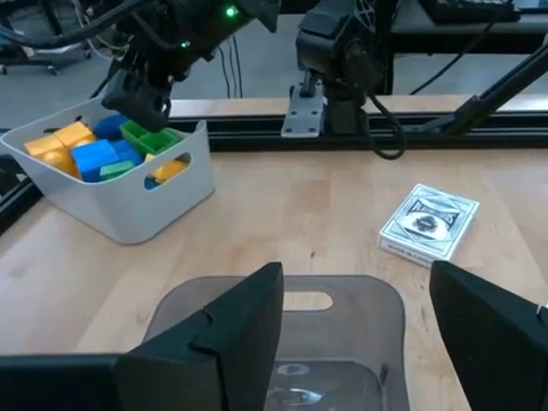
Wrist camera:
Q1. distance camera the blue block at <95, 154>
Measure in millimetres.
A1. 377mm.

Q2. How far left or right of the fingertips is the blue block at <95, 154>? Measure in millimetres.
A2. 243mm left.

